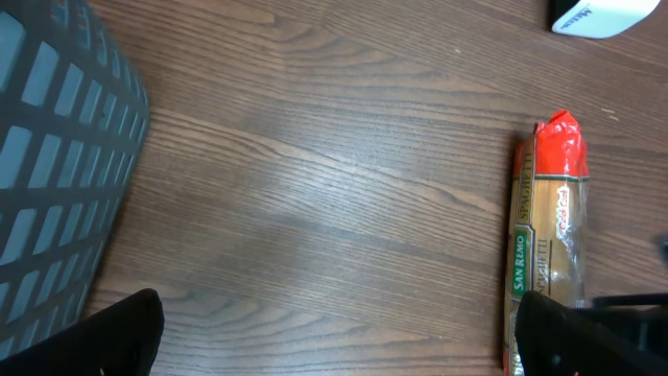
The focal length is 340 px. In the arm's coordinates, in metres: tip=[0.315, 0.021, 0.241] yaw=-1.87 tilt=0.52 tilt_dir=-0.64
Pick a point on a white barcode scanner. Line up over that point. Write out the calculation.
White barcode scanner: at (590, 19)
Where the gripper would land: (287, 229)
Gap right in the picture ≈ 0.324 m
Gap up in the picture ≈ 0.230 m
Picture right, in the arm's axes = (cos(yaw), sin(yaw)) = (cos(-1.87), sin(-1.87)) = (-0.295, -0.956)
Picture up, in the arm's axes = (-sin(yaw), cos(yaw)) = (0.956, -0.295)
Move = gap right × picture right + gap up × picture up = 0.324 × (-0.295, -0.956) + 0.230 × (0.956, -0.295) = (0.124, -0.378) m
Target = tip + move = (0.315, 0.021) + (0.124, -0.378) = (0.439, -0.357) m
Distance to move = √(0.124² + (-0.378)²) = 0.398 m
Lined up before the move (within 0.02 m)? 0.398 ≥ 0.02, so no
